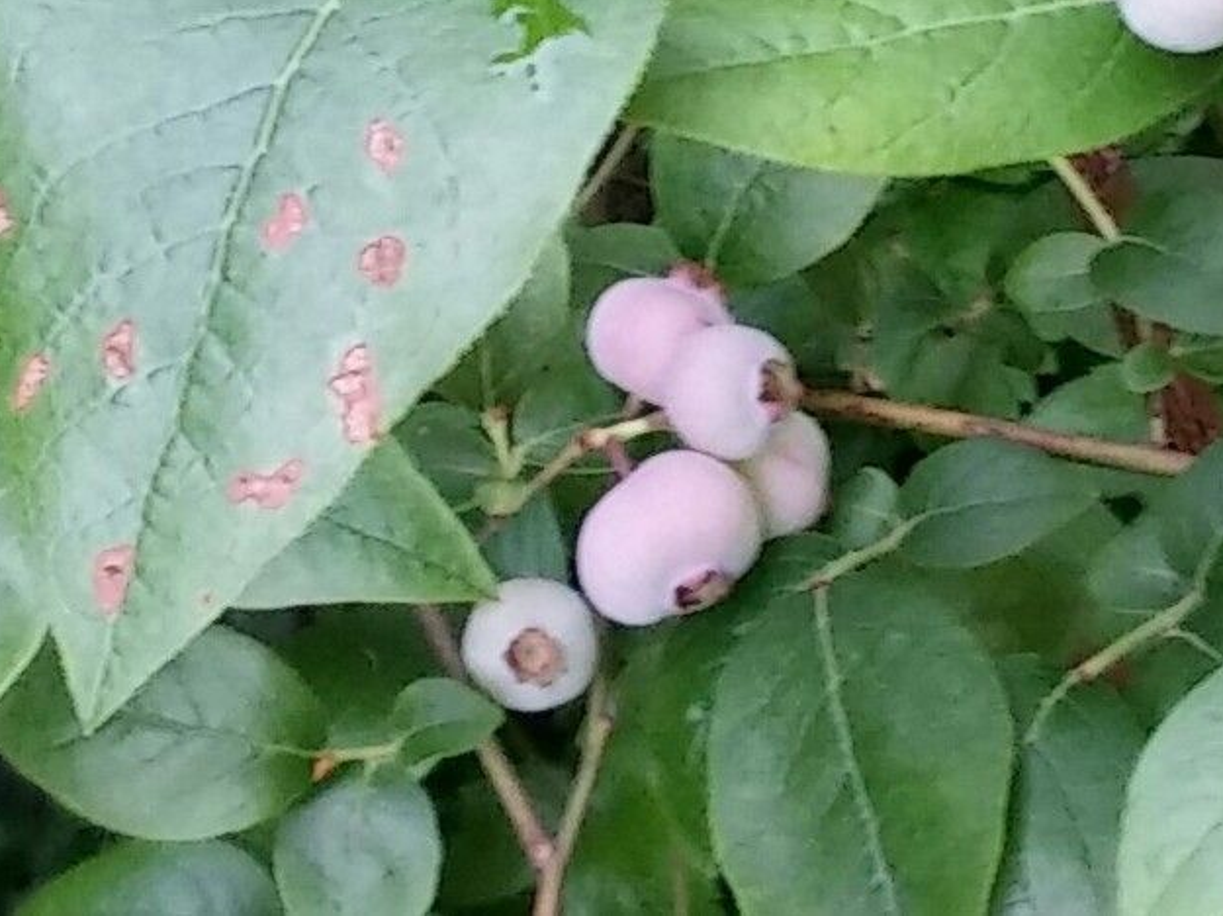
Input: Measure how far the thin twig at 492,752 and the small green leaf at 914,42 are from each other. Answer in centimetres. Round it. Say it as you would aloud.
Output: ten centimetres
